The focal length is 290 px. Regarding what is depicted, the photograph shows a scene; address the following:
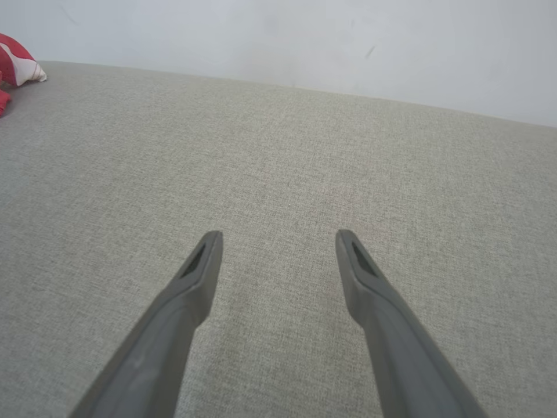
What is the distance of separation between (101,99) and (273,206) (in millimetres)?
238

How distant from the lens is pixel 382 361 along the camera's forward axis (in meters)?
0.068

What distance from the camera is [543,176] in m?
0.215

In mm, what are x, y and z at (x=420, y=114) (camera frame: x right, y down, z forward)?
(145, -96, 283)

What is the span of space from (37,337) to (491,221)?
0.273 m

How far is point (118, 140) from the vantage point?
0.790 ft

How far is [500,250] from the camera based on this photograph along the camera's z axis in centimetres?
16.7

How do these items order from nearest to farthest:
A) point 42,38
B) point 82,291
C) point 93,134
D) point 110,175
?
point 82,291, point 110,175, point 93,134, point 42,38

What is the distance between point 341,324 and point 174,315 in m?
0.097

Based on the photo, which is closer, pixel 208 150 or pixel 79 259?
pixel 79 259

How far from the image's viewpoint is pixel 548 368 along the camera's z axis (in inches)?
4.99

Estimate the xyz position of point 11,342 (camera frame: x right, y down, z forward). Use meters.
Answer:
(-0.137, 0.068, 0.144)

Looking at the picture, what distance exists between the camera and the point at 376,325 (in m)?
0.073

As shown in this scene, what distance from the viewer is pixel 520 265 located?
16.1 cm

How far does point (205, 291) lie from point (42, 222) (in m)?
0.169

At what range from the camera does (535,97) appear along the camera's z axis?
38.4 centimetres

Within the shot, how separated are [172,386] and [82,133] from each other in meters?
0.260

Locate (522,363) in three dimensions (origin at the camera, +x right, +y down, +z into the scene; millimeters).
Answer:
(118, 75, 129)

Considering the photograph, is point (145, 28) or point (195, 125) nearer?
point (195, 125)

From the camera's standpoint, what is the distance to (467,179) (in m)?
0.208

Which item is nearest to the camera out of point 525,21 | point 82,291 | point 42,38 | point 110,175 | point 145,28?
point 82,291

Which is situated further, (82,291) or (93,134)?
(93,134)

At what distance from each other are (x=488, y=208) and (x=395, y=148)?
0.082m
